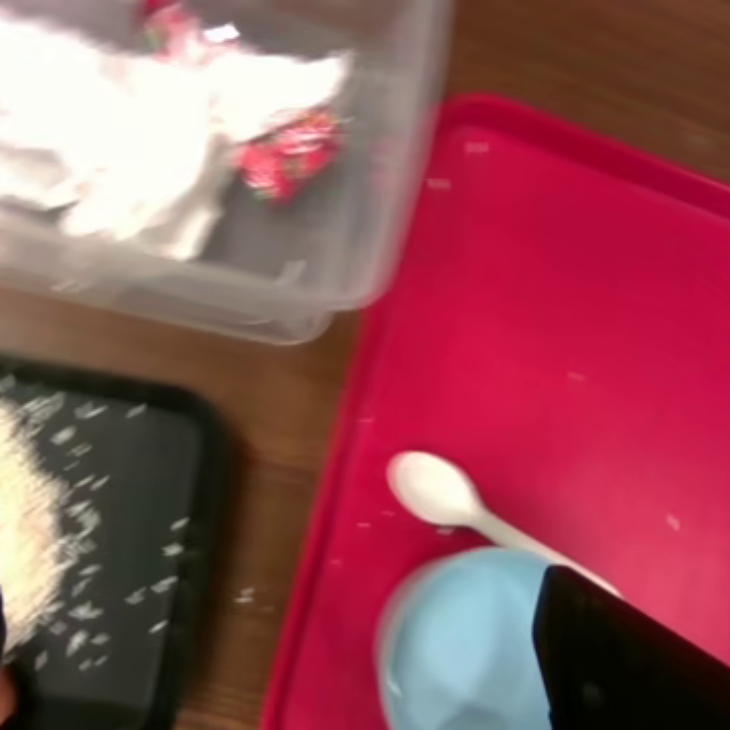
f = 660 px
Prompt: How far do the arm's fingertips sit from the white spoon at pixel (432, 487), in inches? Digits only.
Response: 11.2

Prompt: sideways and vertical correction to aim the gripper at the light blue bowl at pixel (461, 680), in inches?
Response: 4.0 to the right, 9.3 down

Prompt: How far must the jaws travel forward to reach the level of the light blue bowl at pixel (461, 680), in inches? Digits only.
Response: 6.8

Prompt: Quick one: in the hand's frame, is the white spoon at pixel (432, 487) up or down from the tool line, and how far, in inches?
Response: 5.8 down

